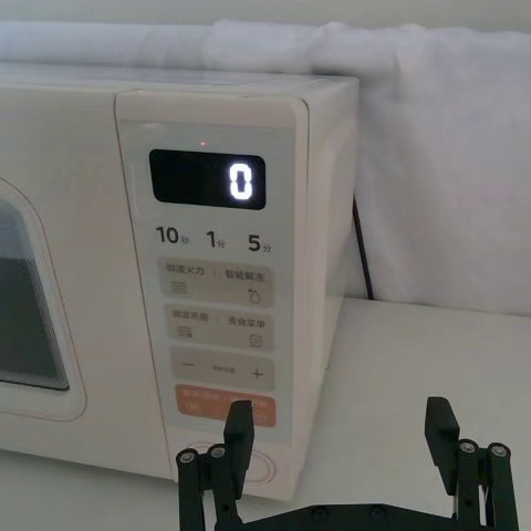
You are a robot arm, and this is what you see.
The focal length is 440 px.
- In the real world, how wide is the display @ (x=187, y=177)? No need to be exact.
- Around 23 millimetres.
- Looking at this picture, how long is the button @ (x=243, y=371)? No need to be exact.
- Around 57 millimetres.
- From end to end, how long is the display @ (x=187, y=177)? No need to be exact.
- Around 51 millimetres.
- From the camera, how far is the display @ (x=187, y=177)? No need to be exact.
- Around 191 millimetres.
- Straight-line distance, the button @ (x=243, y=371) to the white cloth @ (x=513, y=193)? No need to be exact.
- Around 351 millimetres.
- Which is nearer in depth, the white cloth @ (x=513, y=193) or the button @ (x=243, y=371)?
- The button.
